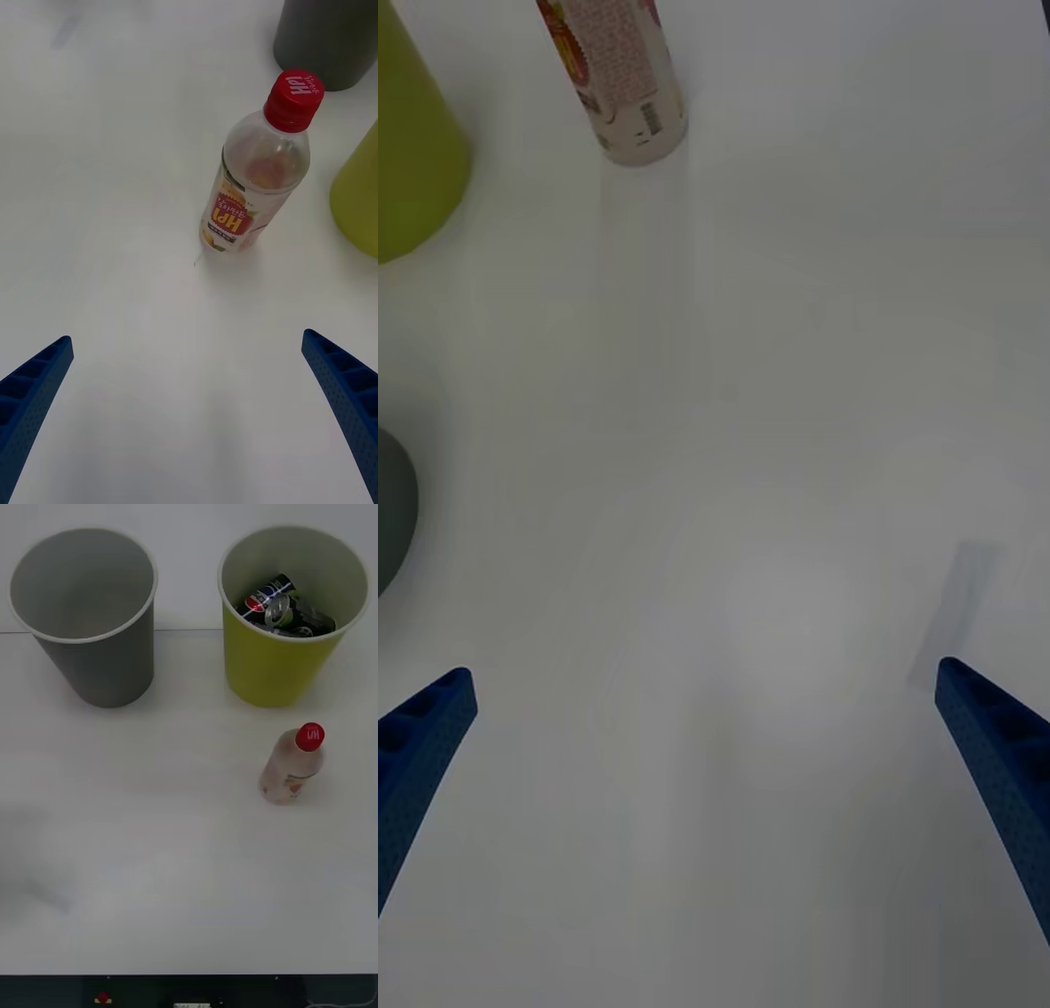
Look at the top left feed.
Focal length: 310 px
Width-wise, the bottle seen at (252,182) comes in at 6.3 cm.
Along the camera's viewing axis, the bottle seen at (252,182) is 22.6 cm out.
